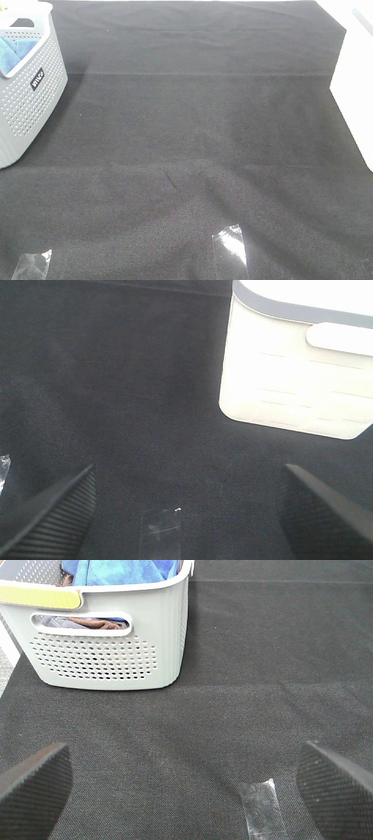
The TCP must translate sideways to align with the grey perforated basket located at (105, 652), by ten centimetres to the left.
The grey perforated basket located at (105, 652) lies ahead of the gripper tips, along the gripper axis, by twenty-seven centimetres.
